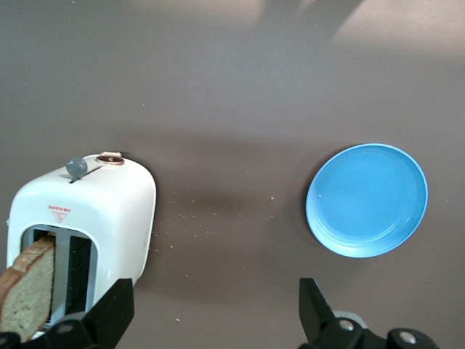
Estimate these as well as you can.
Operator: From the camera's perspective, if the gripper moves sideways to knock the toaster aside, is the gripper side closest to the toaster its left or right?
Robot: left
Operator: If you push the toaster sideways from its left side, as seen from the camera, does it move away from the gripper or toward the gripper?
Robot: toward the gripper
